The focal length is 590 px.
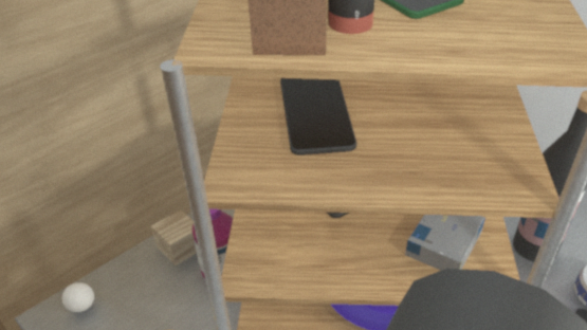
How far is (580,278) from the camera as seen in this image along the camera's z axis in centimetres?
86.0

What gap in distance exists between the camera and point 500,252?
0.735 m

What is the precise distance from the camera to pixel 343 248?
0.750 meters

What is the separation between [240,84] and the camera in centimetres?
76.2

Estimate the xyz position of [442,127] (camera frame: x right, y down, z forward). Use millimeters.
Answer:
(176, -45, 683)

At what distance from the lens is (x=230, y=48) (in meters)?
0.517

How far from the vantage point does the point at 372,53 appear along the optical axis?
0.507 metres

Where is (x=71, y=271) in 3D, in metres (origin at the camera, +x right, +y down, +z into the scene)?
(-0.384, 0.186, 1.049)

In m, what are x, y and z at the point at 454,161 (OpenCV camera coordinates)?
(0.178, -0.004, 0.636)

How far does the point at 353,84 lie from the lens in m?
0.757

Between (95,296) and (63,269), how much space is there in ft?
0.514

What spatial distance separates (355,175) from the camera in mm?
623

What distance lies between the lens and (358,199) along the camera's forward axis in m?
0.594
